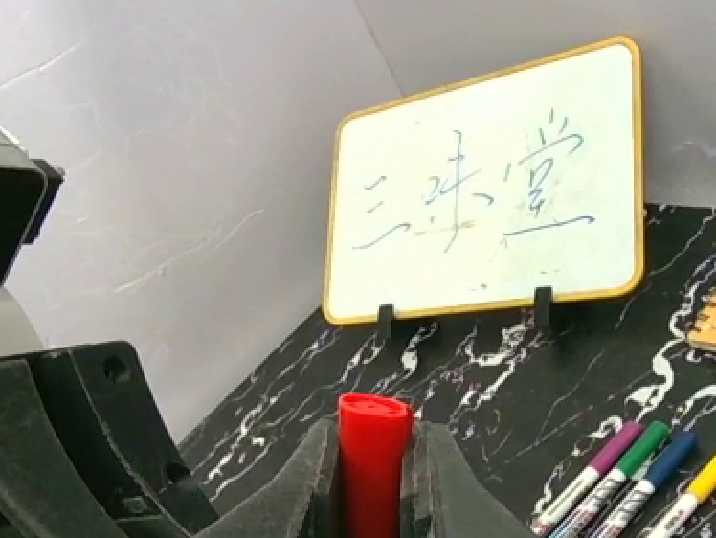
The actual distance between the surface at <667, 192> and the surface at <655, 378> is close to 21.5 centimetres.
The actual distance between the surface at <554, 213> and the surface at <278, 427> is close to 29.8 centimetres.
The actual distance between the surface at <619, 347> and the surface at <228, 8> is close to 47.2 centimetres.
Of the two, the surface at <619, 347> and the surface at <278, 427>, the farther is the surface at <278, 427>.
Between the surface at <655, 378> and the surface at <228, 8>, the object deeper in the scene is the surface at <228, 8>.
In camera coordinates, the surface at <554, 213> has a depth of 58.9 centimetres.
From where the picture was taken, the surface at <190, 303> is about 74.7 centimetres away.
